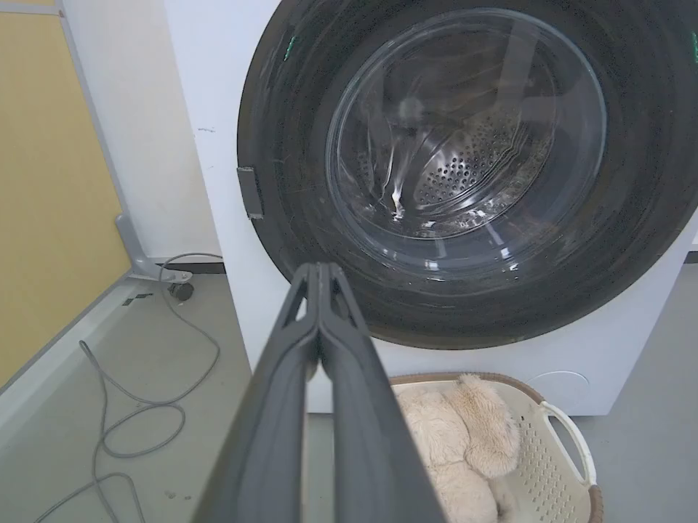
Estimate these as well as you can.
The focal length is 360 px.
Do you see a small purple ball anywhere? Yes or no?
No.
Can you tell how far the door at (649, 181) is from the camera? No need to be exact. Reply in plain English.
From the look of it, the door at (649, 181) is 37 centimetres from the camera.
